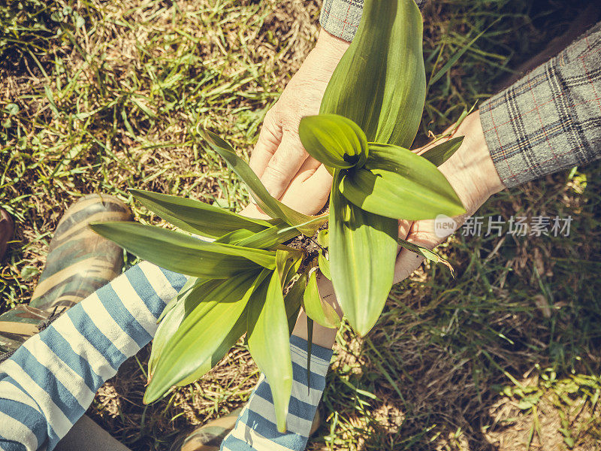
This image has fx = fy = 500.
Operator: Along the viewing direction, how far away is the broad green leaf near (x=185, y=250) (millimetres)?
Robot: I'd say 404 mm.
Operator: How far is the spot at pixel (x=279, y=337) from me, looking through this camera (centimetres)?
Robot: 41.2 cm or so.
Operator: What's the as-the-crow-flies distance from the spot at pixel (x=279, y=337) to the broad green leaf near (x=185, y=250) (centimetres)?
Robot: My estimate is 10.4 cm.
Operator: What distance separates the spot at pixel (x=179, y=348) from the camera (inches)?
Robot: The camera is 16.6 in from the spot at pixel (x=179, y=348).
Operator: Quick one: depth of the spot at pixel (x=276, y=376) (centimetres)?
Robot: That's 40.2 cm.
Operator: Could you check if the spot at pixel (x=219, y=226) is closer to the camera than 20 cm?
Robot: no
